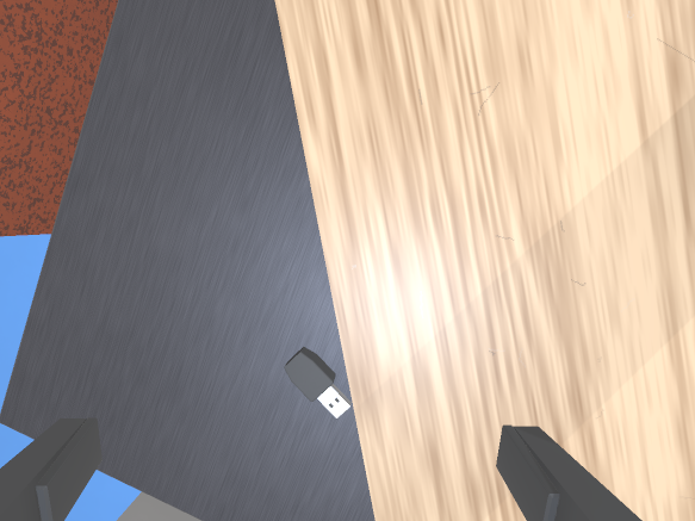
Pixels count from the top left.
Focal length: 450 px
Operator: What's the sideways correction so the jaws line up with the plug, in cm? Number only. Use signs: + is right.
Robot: +0.5
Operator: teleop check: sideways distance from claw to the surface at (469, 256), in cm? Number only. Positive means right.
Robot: +6.6
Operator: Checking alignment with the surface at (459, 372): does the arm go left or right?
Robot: right
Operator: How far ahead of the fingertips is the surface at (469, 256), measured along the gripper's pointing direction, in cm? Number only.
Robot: 8.3
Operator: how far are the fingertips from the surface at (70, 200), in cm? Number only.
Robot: 16.2
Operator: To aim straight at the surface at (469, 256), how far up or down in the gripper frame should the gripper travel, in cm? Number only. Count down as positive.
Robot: -2.2
